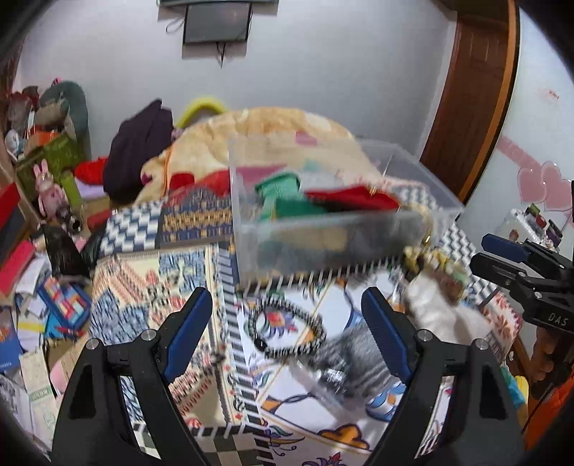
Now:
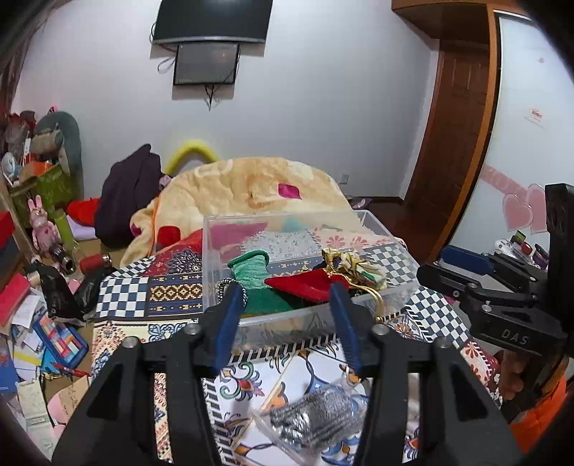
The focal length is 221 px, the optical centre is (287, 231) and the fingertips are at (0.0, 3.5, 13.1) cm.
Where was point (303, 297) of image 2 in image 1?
[349, 202]
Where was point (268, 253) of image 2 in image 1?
[299, 178]
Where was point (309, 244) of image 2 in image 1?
[334, 181]
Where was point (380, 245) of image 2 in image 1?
[407, 186]
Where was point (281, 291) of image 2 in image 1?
[321, 203]
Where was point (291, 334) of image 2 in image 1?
[325, 259]
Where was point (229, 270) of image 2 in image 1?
[255, 194]
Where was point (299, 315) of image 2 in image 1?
[342, 224]
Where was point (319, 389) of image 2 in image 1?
[360, 324]
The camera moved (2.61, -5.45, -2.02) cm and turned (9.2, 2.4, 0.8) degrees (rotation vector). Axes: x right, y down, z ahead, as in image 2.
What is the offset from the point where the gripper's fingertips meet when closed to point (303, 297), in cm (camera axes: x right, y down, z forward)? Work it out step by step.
Same point in image 1: (349, 202)
Lens distortion: small
Corrected for the turn = (349, 202) rotated by (-9.2, -2.4, -0.8) degrees = (338, 237)
Parallax in y = 237 - 297 = -60 px
Pixels from centre = 237 - 231 = 6 px
Depth = (focal length * move down - pixels from centre * move ahead) / parallax = (221 * (-5.45) - 6 * (-2.02)) / (-60) = (-1204.45 - (-12.12)) / (-60) = -1192.33 / (-60) = 19.9 cm
Right of the camera: about 1.5 cm
Down from the camera: about 6.1 cm
Offset = (right, down, depth) - fingertips = (1.5, 6.1, 19.9) - (0.0, 3.5, 13.1) = (1.5, 2.6, 6.8) cm
Between the fingers? no
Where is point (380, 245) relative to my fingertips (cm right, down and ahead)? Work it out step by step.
Same point in image 1: (407, 186)
Lens distortion: too large to triangulate
Estimated depth: about 31.8 cm
Right of the camera: about 14.4 cm
Down from the camera: about 2.2 cm
Offset = (right, down, depth) - fingertips = (14.4, 2.2, 31.8) - (0.0, 3.5, 13.1) = (14.4, -1.3, 18.7) cm
Between the fingers? no
